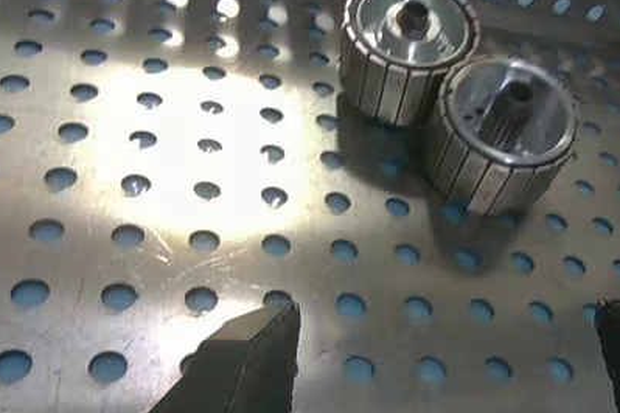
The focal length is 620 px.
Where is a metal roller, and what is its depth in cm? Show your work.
Pixel: (409, 28)
Endpoints: (345, 7), (444, 77)
Size in the image = sqrt((444 - 345)**2 + (77 - 7)**2) = 121 px
True size ~ 3.4 cm
Distance from the camera = focal length * true size / size in the image = 620 * 3.4 / 121 = 17.4 cm
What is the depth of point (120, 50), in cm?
16.6
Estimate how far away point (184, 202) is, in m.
0.142
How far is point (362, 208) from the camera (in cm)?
15.7
